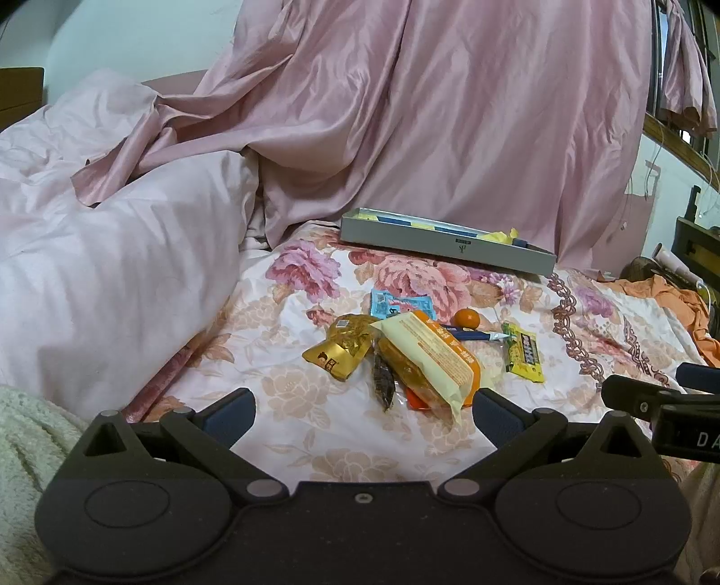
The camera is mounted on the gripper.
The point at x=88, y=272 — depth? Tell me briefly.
Around 0.175m.
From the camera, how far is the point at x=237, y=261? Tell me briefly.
The camera is 0.410m from the point at x=237, y=261.
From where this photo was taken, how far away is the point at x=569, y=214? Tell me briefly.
That's 0.774m.
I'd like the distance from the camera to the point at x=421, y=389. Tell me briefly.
Its depth is about 0.314m.
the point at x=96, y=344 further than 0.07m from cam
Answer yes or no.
Yes.
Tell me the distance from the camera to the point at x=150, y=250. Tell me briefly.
Looks like 0.238m.
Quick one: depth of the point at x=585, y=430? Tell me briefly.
Close to 0.078m.
